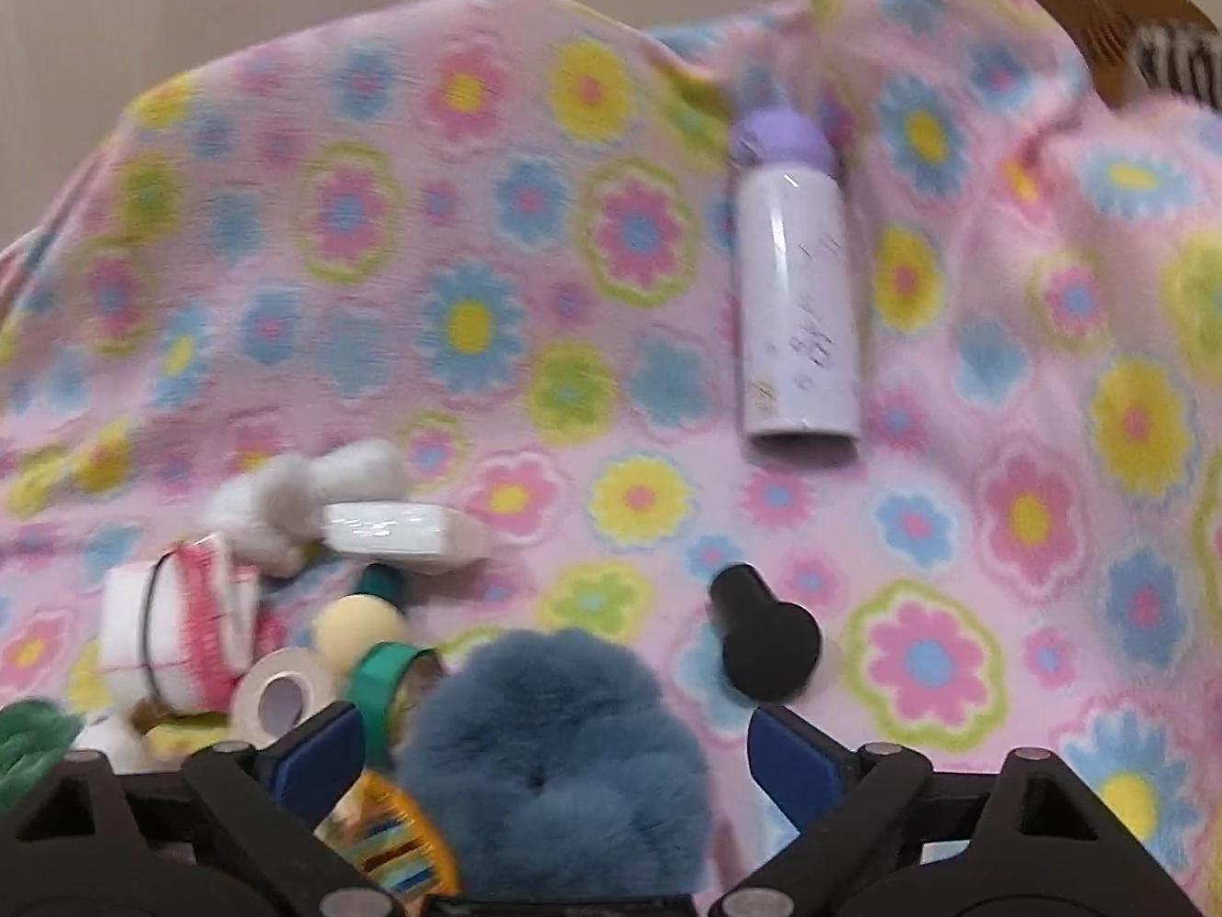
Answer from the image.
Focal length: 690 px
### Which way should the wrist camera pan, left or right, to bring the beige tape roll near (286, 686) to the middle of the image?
left

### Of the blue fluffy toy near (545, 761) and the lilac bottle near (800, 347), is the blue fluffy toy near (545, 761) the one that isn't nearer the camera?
no

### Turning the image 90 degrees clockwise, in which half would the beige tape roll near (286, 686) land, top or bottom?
top

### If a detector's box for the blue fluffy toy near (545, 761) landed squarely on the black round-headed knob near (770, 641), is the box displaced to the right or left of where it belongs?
right

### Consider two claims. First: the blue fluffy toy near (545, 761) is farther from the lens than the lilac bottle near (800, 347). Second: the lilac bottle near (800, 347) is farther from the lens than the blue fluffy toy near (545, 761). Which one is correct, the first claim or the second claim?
the second claim

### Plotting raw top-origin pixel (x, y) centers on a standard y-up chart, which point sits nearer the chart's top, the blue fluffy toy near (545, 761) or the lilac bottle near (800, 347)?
the blue fluffy toy

